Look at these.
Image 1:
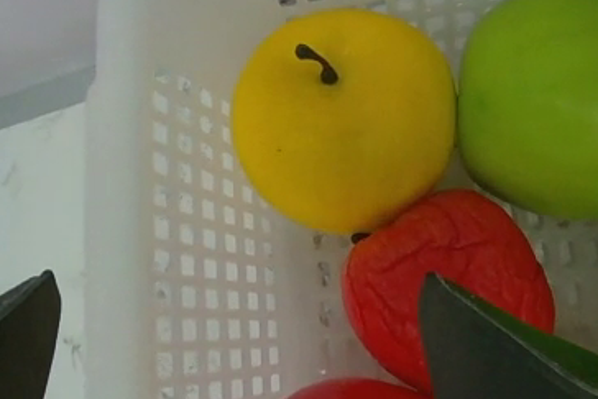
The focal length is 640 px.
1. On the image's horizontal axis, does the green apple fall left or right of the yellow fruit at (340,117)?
right
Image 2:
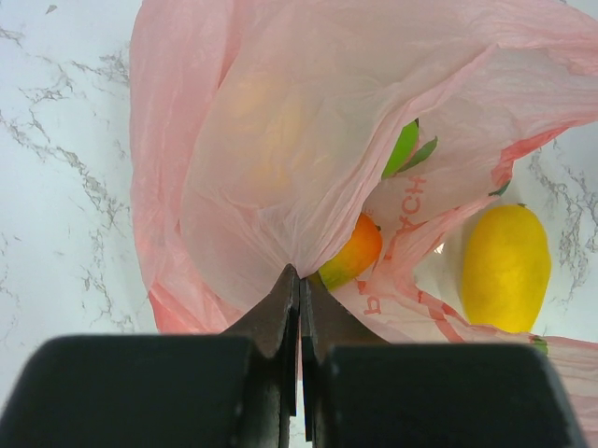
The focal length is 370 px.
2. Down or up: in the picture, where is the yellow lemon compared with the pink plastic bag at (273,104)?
down
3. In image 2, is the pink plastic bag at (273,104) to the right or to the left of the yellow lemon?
left
